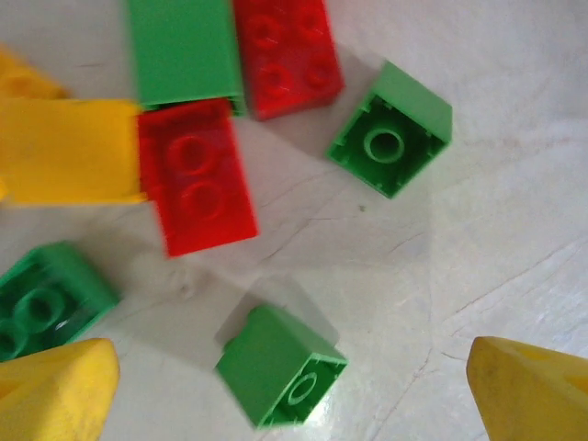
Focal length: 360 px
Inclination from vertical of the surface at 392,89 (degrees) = 45
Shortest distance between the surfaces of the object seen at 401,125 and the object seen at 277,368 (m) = 0.057
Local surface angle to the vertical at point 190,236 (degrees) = 85
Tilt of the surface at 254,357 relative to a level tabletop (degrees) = 46
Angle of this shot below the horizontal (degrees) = 85
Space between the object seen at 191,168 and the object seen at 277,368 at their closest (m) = 0.028
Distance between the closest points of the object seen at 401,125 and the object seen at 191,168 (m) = 0.033
